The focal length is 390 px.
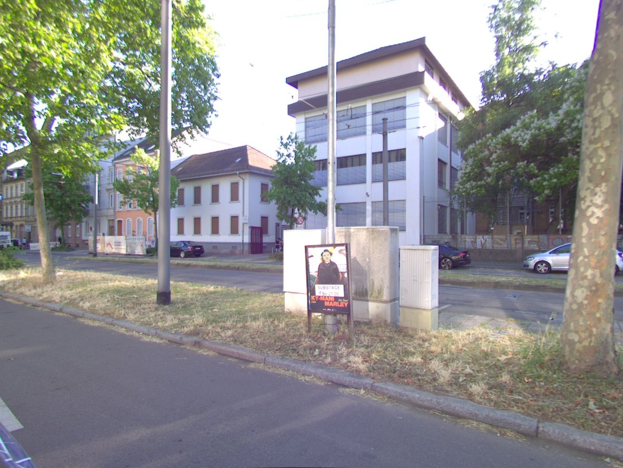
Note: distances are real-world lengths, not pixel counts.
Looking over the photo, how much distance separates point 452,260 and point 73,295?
1838cm

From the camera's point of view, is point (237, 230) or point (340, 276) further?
point (237, 230)

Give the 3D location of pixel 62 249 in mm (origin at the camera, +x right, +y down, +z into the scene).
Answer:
(-32135, 1942, 49219)

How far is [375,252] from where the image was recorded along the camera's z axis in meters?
5.87

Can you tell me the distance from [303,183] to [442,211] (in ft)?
33.9

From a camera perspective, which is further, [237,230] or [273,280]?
[237,230]

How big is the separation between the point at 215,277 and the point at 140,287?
6.21 metres

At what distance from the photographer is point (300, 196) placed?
27272 mm

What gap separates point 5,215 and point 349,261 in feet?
297

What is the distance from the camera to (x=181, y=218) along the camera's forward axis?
42.9 m

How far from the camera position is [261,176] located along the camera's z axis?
38908 mm

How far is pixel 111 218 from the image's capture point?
51151 millimetres

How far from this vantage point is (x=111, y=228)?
5238 cm

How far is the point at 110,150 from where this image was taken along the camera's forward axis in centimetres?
1010

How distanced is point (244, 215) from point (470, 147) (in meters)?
21.2

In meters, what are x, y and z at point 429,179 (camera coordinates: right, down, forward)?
(9.00, -4.06, 29.99)

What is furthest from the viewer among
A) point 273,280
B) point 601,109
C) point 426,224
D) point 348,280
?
point 426,224

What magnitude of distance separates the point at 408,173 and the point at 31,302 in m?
24.7

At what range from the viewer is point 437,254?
5.47m

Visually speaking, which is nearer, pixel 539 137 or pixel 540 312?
pixel 540 312

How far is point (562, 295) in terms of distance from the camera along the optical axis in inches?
445

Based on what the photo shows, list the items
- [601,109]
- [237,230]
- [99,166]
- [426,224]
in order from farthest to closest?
[237,230], [426,224], [99,166], [601,109]

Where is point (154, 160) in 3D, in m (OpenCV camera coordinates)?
(-15.56, -7.06, 37.94)
